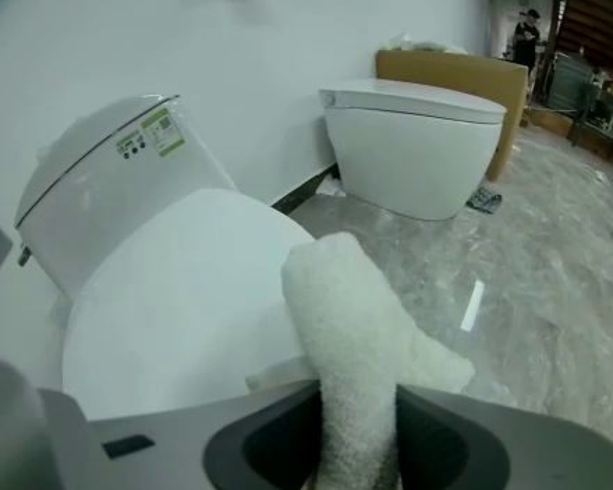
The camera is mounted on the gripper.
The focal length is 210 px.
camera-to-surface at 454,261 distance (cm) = 62.6
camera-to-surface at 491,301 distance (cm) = 48.1
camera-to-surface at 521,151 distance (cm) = 118.8
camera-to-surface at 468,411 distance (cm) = 4.3
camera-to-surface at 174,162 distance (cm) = 36.7
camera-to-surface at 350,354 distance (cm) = 8.6
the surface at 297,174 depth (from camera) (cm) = 103.1
